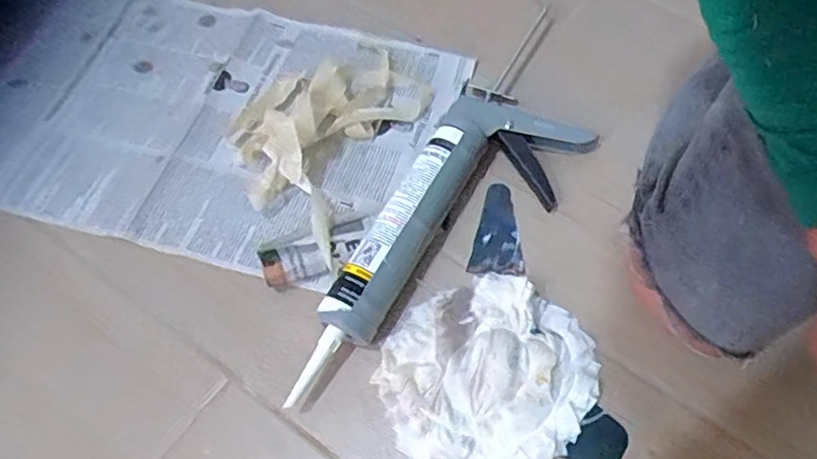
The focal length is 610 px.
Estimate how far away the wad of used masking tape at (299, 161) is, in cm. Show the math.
Edge pixels: (432, 88), (327, 269)
Physical size ≈ 21.0 cm
Size in the image = √((432 - 327)² + (269 - 88)²) = 209 px
Distance = focal length · physical size / size in the image = 610 · 21.0 / 209 = 61.3 cm
